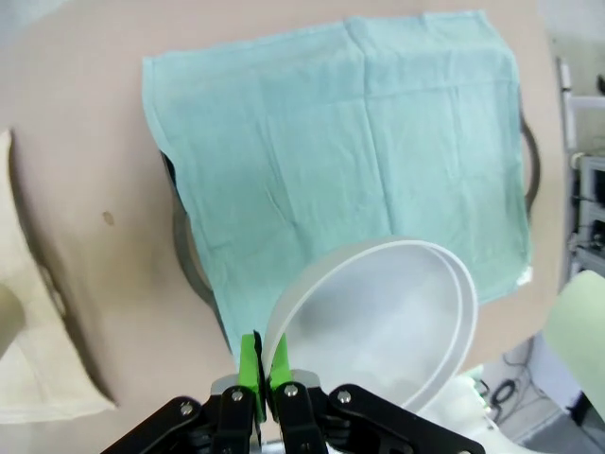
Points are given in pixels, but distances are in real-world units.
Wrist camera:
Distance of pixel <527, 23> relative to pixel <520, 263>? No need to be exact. Around 33 centimetres
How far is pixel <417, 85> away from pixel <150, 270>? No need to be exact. Around 33 centimetres
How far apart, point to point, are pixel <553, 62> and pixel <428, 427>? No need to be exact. Around 51 centimetres
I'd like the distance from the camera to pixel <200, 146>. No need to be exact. Around 30 centimetres
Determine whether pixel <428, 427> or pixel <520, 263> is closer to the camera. Pixel <428, 427>
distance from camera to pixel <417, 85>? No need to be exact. Around 31 centimetres
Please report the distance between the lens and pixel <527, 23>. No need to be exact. Around 32 centimetres
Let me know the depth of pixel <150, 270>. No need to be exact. Around 34 centimetres
